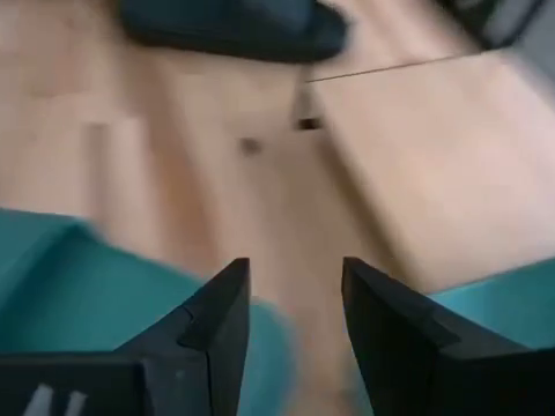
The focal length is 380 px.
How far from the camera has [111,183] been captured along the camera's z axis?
283 mm

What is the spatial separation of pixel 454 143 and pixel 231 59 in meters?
0.229

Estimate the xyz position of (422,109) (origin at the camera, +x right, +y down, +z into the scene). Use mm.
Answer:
(113, -77, 295)

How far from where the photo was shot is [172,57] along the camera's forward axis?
14.66 inches

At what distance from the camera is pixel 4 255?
0.586ft

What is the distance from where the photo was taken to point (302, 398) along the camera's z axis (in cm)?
21.4

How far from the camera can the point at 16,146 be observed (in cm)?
29.4

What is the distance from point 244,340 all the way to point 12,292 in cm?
14.7

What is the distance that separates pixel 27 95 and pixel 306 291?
0.302 meters

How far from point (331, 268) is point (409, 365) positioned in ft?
0.638

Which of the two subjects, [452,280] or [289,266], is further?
[289,266]

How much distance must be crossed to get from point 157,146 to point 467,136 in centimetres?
24.3

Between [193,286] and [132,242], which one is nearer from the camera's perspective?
[193,286]

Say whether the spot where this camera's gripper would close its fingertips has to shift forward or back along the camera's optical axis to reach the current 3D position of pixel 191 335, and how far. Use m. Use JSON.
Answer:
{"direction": "back", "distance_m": 0.047}

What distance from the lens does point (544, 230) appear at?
23.9cm

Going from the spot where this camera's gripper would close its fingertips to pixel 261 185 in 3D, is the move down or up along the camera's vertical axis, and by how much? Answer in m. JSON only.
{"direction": "up", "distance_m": 0.037}

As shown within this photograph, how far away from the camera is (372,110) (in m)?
0.289

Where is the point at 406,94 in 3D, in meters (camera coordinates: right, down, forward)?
(0.104, -0.092, 0.304)

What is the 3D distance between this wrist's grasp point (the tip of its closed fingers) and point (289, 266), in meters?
0.151

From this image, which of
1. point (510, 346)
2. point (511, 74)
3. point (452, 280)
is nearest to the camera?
point (510, 346)

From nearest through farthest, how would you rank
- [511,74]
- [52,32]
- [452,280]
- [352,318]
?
[352,318] < [452,280] < [511,74] < [52,32]

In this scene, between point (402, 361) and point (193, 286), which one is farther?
point (193, 286)

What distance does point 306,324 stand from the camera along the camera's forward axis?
0.238 meters

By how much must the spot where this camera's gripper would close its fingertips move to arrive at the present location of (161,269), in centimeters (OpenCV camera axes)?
(-7.8, 1.9, 11.5)

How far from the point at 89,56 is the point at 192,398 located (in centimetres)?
40.2

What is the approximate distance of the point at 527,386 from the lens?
1.66 inches

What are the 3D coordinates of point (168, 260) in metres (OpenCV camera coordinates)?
(-0.075, 0.036, 0.253)
